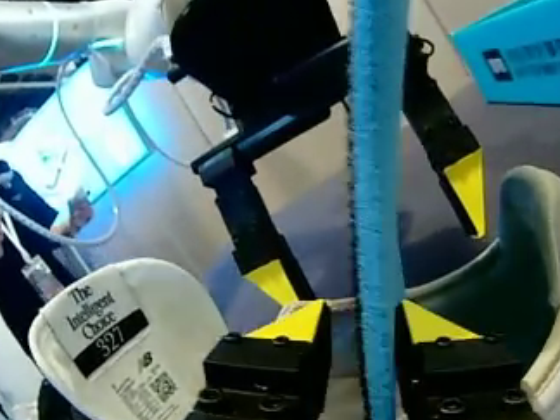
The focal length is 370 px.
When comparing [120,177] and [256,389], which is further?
[120,177]

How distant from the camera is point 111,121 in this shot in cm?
179.6

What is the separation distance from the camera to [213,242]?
6.499 feet

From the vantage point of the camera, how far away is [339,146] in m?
1.589

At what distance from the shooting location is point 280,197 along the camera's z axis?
1.843 m

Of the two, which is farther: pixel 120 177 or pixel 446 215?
pixel 120 177

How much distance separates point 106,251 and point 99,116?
2.552 ft

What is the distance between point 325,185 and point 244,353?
72.7 cm

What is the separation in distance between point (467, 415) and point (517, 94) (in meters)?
0.539

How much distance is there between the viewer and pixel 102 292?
0.127 m

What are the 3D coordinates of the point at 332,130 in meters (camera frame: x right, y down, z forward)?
(0.228, -0.350, 1.566)

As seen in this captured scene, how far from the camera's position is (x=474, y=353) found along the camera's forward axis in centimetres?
7.3

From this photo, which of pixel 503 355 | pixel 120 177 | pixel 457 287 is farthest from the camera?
pixel 120 177

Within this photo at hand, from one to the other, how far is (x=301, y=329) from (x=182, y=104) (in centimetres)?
198.9

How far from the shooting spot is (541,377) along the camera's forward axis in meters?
0.072

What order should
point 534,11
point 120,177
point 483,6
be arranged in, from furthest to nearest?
1. point 120,177
2. point 483,6
3. point 534,11

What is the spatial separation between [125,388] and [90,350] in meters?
0.019

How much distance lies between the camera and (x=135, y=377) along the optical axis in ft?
0.408

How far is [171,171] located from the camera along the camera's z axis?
6.112 feet

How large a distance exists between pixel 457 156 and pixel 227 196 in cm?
11.4

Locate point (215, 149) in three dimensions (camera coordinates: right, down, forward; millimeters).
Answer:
(-35, -31, 192)

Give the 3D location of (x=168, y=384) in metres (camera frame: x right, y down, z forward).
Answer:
(-0.048, 0.070, 0.132)

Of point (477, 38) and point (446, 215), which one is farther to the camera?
point (477, 38)
